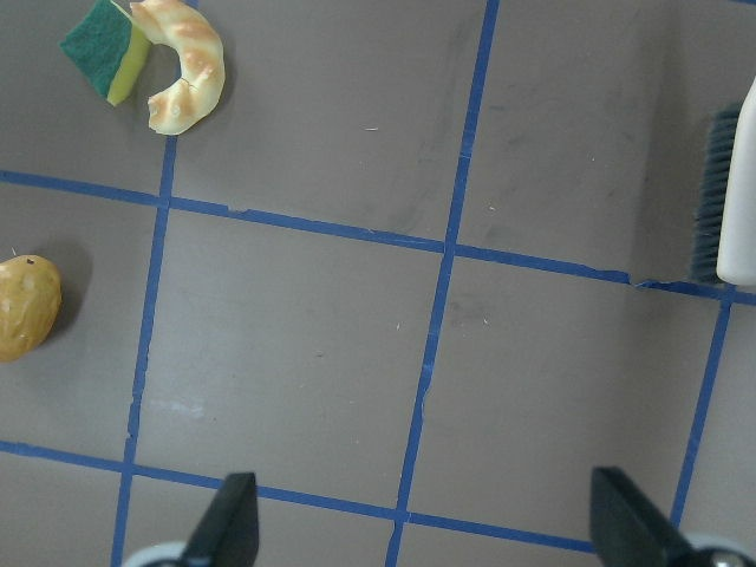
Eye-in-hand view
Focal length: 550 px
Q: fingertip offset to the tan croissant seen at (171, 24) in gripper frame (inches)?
7.0 to the left, 9.2 up, 11.5 forward
